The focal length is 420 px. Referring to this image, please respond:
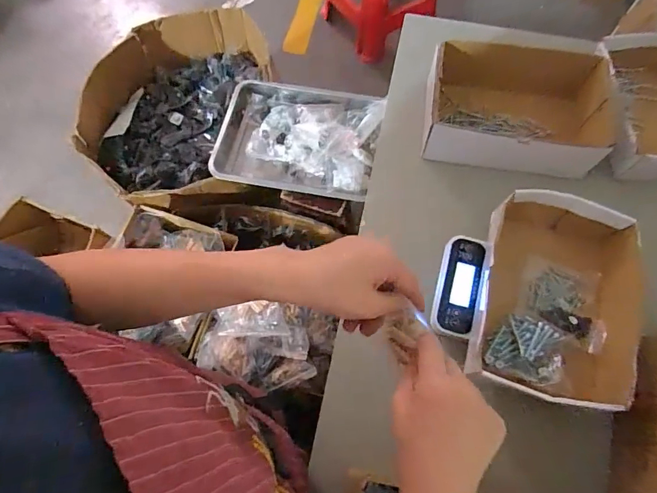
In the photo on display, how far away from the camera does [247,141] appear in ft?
3.314

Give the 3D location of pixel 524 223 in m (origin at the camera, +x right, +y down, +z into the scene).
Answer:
(0.276, -0.032, 0.587)

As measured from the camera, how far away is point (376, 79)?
5.920ft

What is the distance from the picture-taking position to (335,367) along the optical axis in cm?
54.7

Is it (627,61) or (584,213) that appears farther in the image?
(627,61)

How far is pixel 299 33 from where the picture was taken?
1.913 m

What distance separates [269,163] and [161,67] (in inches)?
23.69

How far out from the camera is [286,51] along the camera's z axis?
193.4 cm

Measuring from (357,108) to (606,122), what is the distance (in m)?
0.553

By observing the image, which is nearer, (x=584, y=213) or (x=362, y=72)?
(x=584, y=213)

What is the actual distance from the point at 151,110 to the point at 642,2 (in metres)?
1.518

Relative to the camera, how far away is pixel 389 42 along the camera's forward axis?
1.704 m

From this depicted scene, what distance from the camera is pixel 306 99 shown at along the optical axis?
1045mm

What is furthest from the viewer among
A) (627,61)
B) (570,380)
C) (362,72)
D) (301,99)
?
(362,72)

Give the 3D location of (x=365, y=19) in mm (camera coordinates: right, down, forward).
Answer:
(155, -938, 1730)

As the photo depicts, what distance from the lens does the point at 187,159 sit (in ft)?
4.067

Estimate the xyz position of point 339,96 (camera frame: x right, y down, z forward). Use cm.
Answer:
(2.8, -37.0, 103.0)

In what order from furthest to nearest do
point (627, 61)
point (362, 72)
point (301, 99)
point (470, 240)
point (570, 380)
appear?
point (362, 72) > point (301, 99) > point (627, 61) > point (470, 240) > point (570, 380)

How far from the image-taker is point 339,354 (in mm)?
552

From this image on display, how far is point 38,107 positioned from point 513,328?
2.338 m

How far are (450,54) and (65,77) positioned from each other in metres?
2.047

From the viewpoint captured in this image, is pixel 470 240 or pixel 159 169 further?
pixel 159 169

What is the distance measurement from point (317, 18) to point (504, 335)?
1.744 metres
